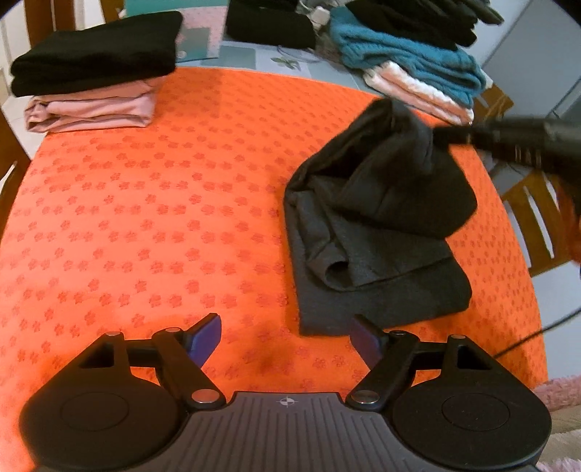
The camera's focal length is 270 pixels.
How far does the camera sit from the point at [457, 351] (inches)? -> 3.0 in.
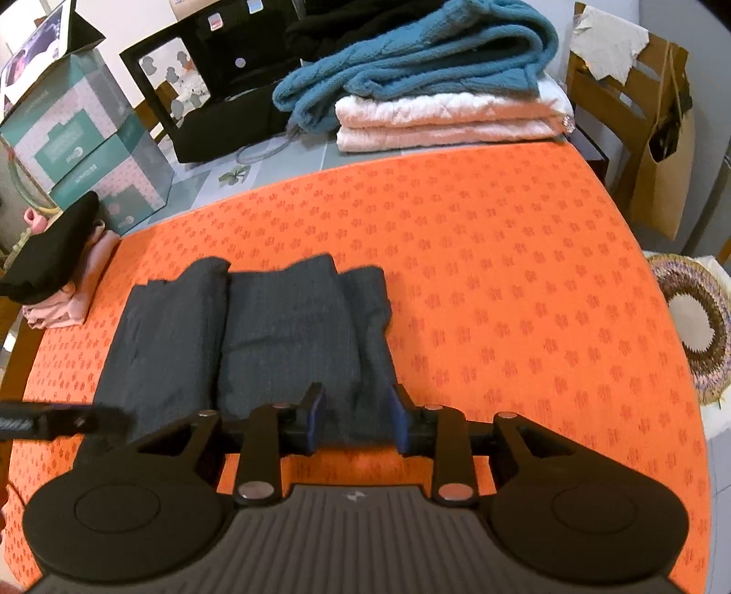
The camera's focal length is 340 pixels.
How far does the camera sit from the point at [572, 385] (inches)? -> 7.1 in.
